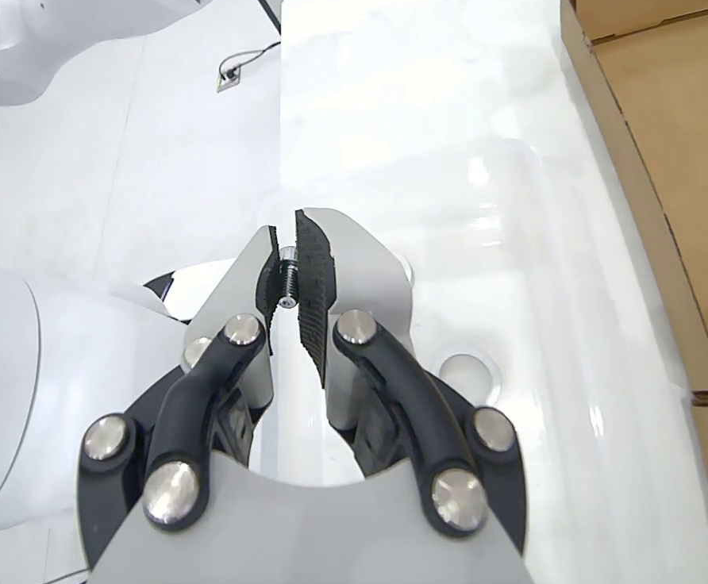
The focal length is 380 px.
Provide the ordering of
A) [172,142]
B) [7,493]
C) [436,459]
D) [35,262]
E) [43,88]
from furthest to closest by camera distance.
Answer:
[35,262] → [172,142] → [43,88] → [7,493] → [436,459]

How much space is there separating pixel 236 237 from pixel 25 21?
999 mm

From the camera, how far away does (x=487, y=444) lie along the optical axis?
0.244ft

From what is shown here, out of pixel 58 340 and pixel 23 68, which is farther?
pixel 23 68

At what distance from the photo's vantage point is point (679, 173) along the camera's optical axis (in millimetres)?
281

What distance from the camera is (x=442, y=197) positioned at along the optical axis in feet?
1.130

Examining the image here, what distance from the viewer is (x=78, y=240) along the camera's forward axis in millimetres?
1619

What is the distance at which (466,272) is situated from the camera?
0.324 m

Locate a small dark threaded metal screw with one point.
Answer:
(288, 274)

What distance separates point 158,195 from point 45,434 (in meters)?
1.435

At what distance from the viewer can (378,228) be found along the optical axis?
0.360 meters

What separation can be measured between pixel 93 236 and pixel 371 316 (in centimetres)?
191.7

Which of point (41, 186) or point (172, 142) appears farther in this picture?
point (41, 186)

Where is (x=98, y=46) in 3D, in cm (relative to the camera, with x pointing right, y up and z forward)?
(-163.9, 154.0, 206.3)

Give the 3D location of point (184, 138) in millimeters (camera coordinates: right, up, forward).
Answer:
(-742, 649, 1507)

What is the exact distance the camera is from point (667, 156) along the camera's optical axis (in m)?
0.286

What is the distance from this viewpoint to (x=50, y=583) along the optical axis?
1.157m

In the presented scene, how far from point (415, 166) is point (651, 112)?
0.196 meters
